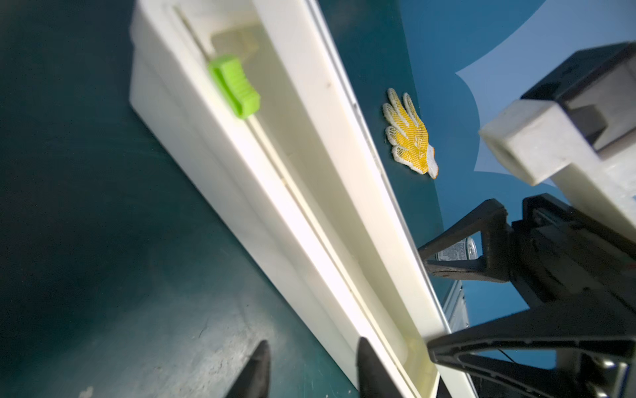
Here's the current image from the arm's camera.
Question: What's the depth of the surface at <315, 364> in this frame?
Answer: 21.7 centimeters

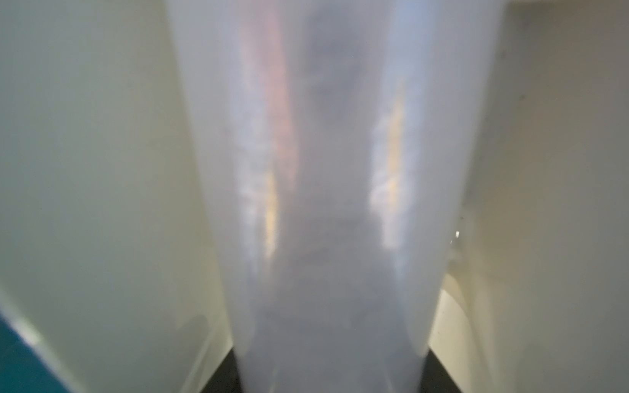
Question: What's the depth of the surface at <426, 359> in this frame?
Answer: 7.3 centimeters

